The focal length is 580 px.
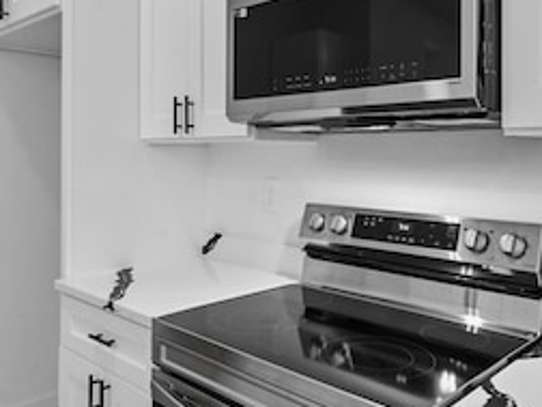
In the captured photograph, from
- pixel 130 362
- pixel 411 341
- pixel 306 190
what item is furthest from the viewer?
pixel 306 190

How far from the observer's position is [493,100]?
119 cm

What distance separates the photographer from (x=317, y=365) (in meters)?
1.24

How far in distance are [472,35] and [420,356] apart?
2.27 feet

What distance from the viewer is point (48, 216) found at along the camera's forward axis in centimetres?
303

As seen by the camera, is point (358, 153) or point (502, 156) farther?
point (358, 153)

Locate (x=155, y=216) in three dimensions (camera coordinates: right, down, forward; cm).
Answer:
(-44, 4, 229)

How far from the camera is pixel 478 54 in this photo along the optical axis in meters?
1.13

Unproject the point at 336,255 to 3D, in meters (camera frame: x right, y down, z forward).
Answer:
(0.21, 0.15, 1.82)

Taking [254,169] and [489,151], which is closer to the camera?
[489,151]

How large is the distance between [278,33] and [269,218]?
84 centimetres

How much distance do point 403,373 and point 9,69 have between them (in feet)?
7.97

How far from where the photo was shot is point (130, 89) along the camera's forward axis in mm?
2150

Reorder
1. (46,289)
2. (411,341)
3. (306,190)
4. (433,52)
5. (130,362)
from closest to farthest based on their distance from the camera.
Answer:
(433,52), (411,341), (130,362), (306,190), (46,289)

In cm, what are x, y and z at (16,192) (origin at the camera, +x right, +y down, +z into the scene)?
(-124, -7, 290)

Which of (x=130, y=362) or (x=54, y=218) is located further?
(x=54, y=218)

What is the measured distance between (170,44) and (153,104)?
24 cm

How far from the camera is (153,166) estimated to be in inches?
89.3

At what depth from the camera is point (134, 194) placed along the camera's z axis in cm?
222

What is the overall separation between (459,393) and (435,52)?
67 cm

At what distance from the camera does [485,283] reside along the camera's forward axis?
1487 mm

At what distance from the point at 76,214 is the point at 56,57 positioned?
1287mm

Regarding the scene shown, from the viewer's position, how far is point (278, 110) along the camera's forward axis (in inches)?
59.9
